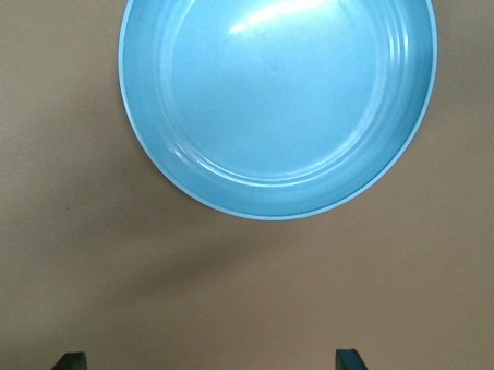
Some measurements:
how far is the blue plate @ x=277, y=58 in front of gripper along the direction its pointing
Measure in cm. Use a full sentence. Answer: Depth-wise, along the approach, the blue plate lies in front of the fingers by 13.3 centimetres.
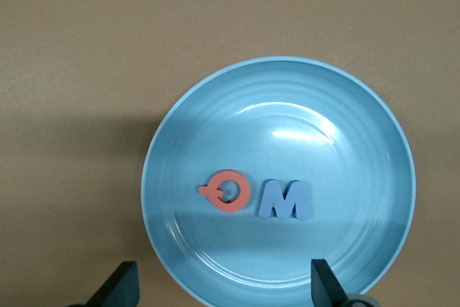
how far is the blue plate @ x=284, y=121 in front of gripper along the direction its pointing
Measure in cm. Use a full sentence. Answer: Depth-wise, along the approach, the blue plate lies in front of the fingers by 7.3 centimetres.
